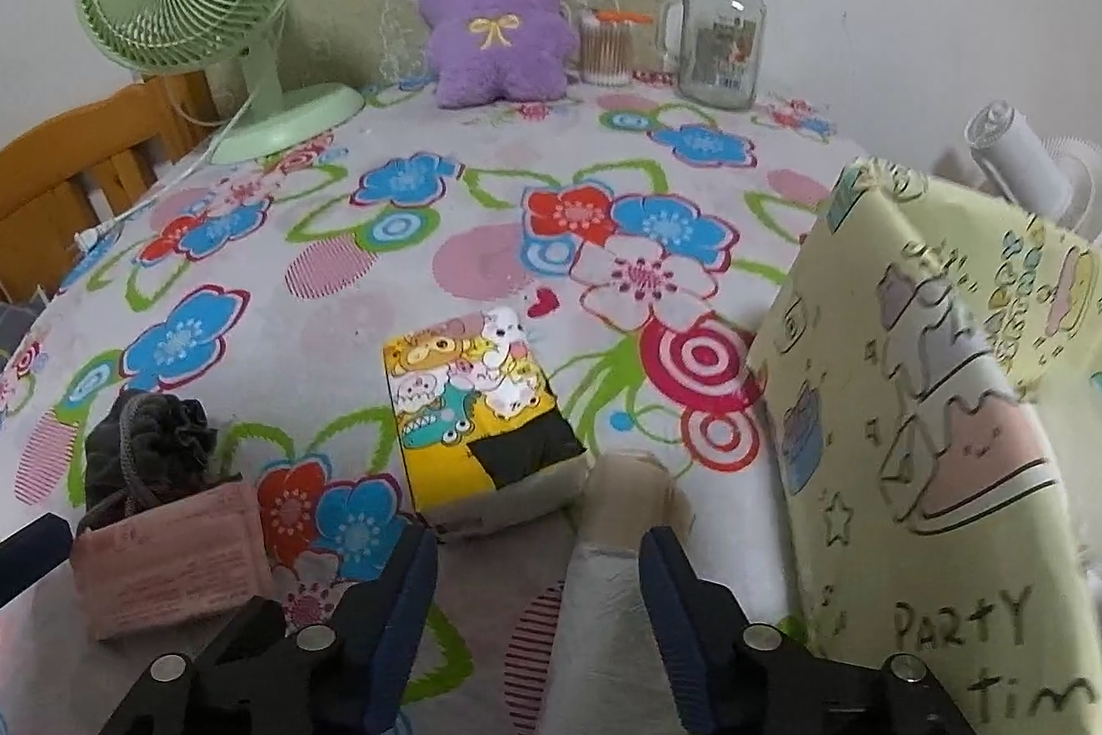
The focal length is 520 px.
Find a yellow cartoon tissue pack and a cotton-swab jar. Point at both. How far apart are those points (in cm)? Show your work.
Yellow cartoon tissue pack: at (477, 413), depth: about 15.5 cm
Cotton-swab jar: at (606, 47), depth: about 40.9 cm
Difference across the image: about 36.4 cm
Depth difference = 40.9 - 15.5 = 25.4 cm
Straight-line distance = sqrt(difference across the image^2 + depth difference^2) = sqrt(36.4^2 + 25.4^2) = 44.4 cm
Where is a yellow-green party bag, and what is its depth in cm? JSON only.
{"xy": [974, 472], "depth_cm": 6.2}
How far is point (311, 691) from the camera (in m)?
0.063
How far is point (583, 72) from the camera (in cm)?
44.0
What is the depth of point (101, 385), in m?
0.208
